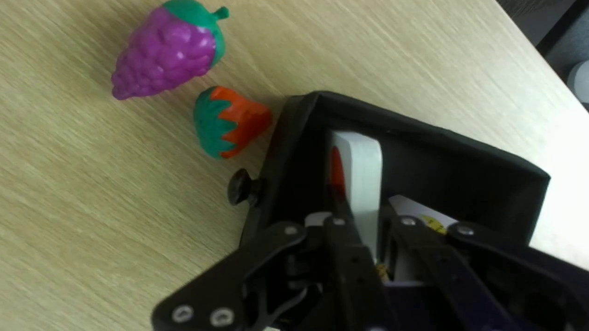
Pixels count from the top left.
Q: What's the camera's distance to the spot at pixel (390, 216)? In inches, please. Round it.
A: 5 in
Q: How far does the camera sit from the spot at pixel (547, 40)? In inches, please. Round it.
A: 22 in
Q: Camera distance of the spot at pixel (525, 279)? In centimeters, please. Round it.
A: 10 cm
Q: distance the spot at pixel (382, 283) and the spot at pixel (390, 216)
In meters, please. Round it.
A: 0.05 m
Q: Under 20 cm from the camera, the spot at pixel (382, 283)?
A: Yes
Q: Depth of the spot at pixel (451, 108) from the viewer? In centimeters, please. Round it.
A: 27 cm
